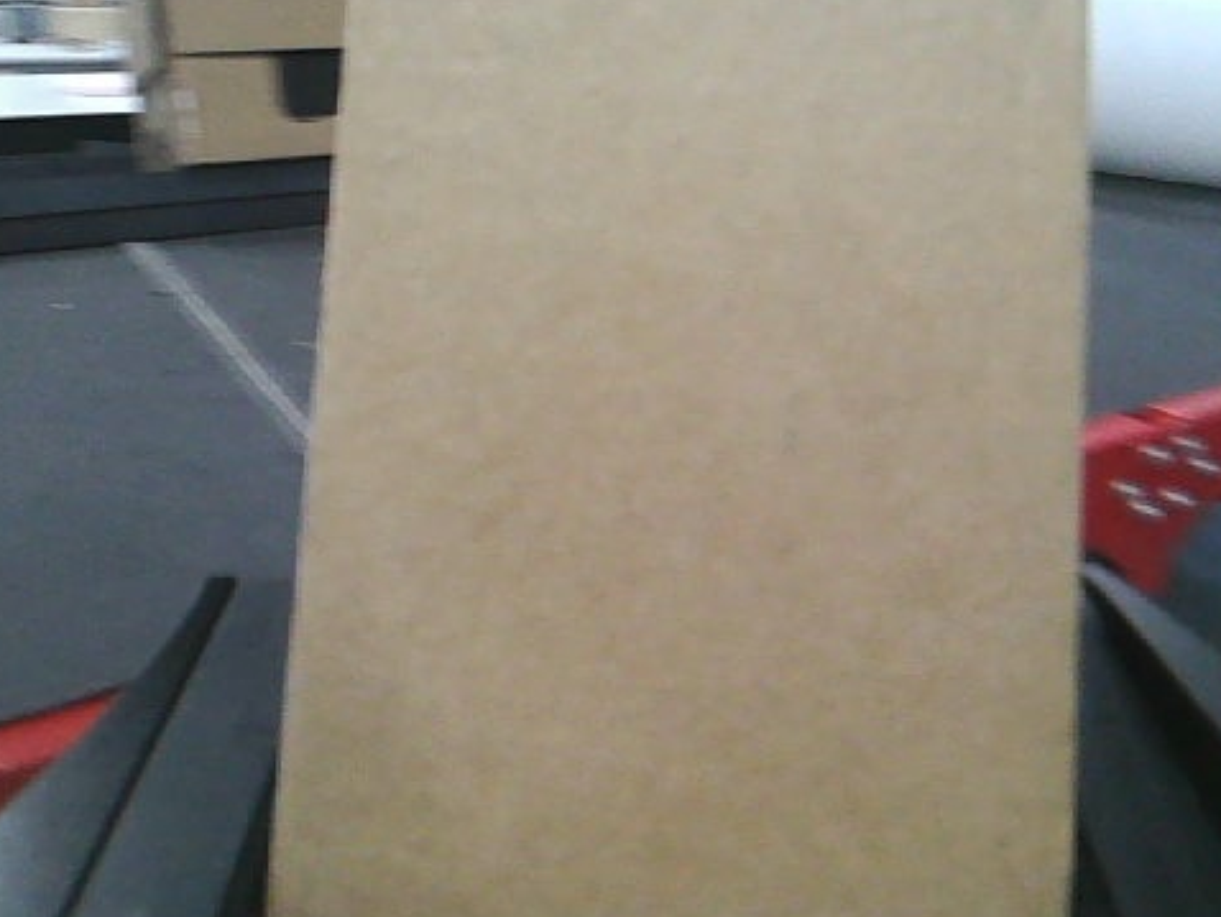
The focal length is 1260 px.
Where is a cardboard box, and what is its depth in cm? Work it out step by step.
Location: (688, 251)
Edge pixels: (319, 343), (1083, 362)
Apparent size = √((1083 - 319)² + (362 - 343)²) = 764 px
True size ≈ 5.1 cm
Distance = focal length · true size / apparent size = 1260 · 5.1 / 764 = 8.4 cm
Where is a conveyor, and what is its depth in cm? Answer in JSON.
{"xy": [52, 432], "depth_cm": 90.3}
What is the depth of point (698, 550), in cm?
8.3
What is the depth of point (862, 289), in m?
0.08
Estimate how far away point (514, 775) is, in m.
0.08
